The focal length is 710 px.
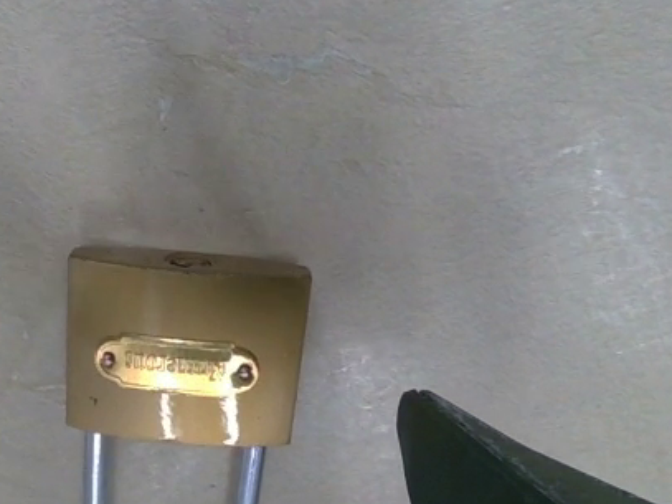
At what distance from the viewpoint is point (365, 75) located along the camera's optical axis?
0.546ft

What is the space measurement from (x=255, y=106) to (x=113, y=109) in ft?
0.108

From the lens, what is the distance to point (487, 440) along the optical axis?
11.5cm

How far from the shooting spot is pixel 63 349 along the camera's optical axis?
175 millimetres

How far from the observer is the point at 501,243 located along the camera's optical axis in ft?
0.596

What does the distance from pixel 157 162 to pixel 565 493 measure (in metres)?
0.113

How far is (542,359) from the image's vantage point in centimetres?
19.2

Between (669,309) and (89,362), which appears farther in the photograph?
(669,309)

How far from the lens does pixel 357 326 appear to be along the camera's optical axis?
0.600 ft

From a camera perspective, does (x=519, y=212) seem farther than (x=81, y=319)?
Yes

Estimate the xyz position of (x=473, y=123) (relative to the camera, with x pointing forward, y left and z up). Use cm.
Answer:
(17.3, -3.1, 3.0)

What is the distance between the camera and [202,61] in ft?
0.527

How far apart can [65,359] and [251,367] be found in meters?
0.045

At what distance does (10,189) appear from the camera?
0.532ft

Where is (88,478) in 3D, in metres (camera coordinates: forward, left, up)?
(0.183, 0.068, -0.062)

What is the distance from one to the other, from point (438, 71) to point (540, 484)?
0.333ft

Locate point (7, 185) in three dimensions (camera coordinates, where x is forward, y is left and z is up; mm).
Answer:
(162, 79, 16)

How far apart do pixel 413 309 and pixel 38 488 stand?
0.373 ft

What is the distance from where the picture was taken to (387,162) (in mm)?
173

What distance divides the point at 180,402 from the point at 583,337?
104 millimetres

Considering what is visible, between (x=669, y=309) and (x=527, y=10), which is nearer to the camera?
(x=527, y=10)
